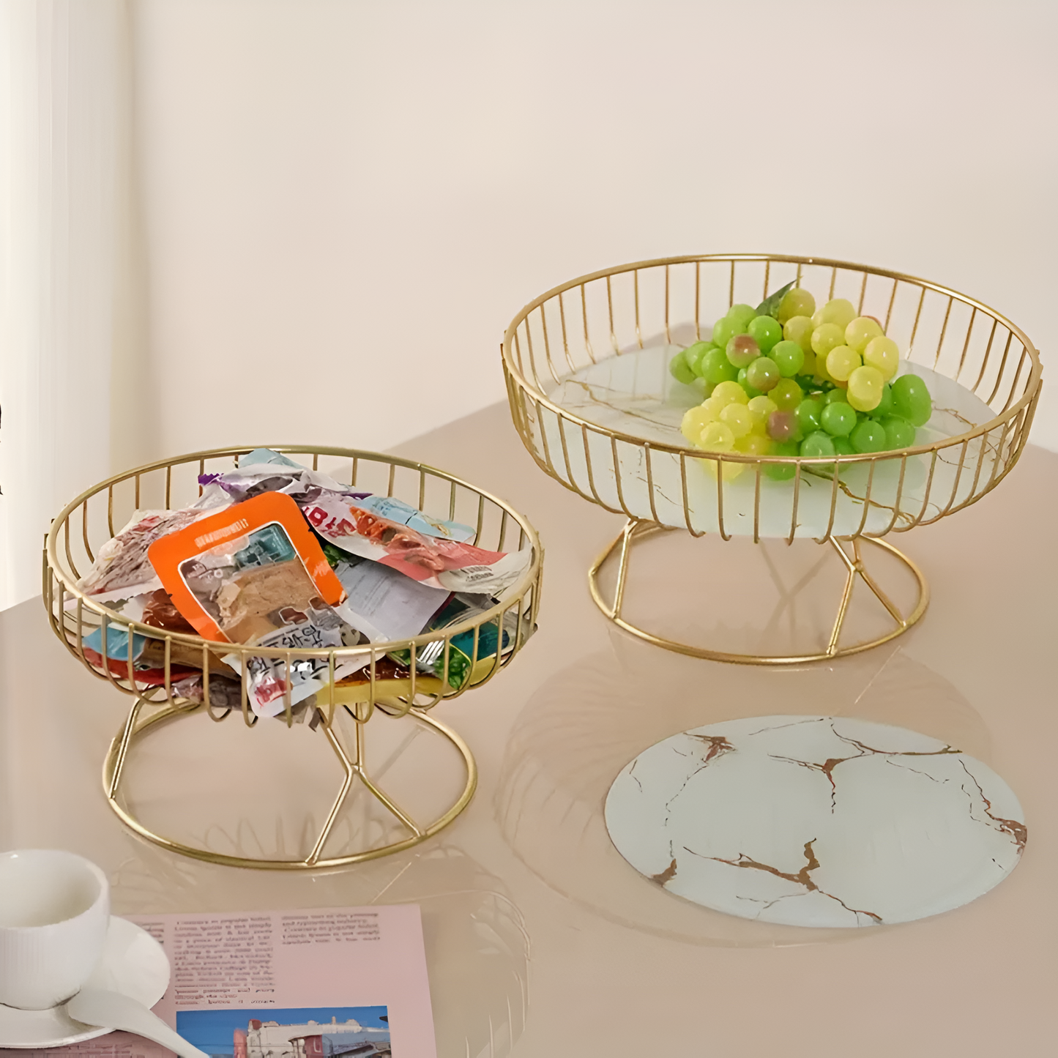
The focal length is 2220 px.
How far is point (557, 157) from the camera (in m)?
1.788
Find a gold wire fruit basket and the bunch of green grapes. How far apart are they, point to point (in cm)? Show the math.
Gold wire fruit basket: at (727, 495), depth ≈ 125.7 cm
Bunch of green grapes: at (800, 384), depth ≈ 132.0 cm
Offset across the image ≈ 8.3 cm
Depth offset = 132.0 - 125.7 = 6.3 cm
Straight-line distance = sqrt(offset across the image^2 + depth offset^2) = sqrt(8.3^2 + 6.3^2) = 10.4 cm
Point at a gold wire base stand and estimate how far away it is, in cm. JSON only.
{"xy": [347, 786], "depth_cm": 106.9}
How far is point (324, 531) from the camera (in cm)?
106.2
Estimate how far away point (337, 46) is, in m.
1.820
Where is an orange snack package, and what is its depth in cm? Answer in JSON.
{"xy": [251, 572], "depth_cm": 103.6}
